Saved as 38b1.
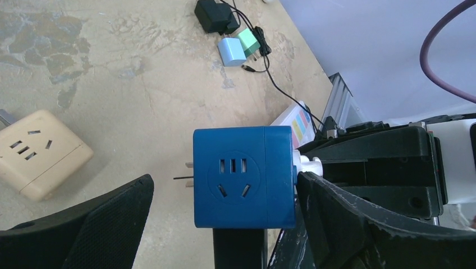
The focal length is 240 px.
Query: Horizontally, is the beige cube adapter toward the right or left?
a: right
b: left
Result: b
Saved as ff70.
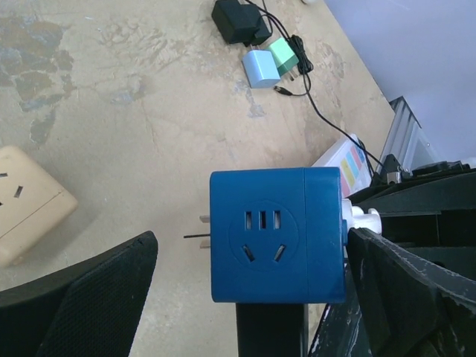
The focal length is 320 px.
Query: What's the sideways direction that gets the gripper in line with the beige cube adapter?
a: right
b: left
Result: b
